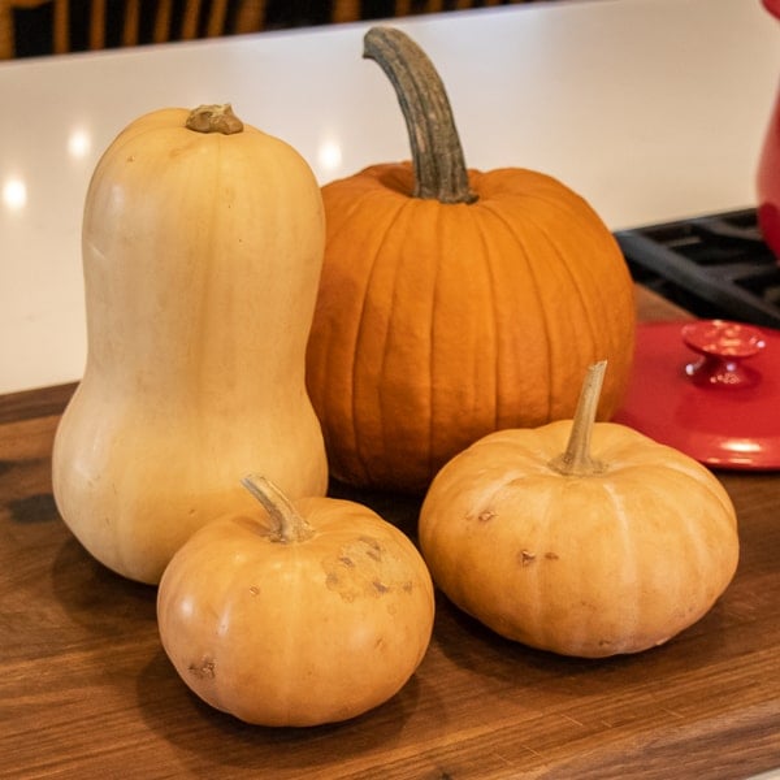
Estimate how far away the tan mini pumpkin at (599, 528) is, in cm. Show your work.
Endpoints: (478, 439), (671, 639)
Real size: about 12.6 cm
Size in the image = sqrt((671 - 478)^2 + (639 - 439)^2) = 278 px
Focal length: about 2030 px
Depth = focal length * real size / size in the image = 2030 * 12.6 / 278 = 92.0 cm
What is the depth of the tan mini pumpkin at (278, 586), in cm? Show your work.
Endpoints: (156, 602), (435, 602)
Real size: about 11.9 cm
Size in the image = 435 - 156 = 279 px
Depth = focal length * real size / size in the image = 2030 * 11.9 / 279 = 86.6 cm
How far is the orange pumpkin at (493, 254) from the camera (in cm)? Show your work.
Endpoints: (397, 29), (397, 488)
Real size: about 23.6 cm
Size in the image = 488 - 29 = 459 px
Depth = focal length * real size / size in the image = 2030 * 23.6 / 459 = 104.4 cm
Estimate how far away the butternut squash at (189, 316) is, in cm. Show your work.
Endpoints: (150, 111), (153, 586)
Real size: about 22.0 cm
Size in the image = sqrt((153 - 150)^2 + (586 - 111)^2) = 475 px
Depth = focal length * real size / size in the image = 2030 * 22.0 / 475 = 94.0 cm
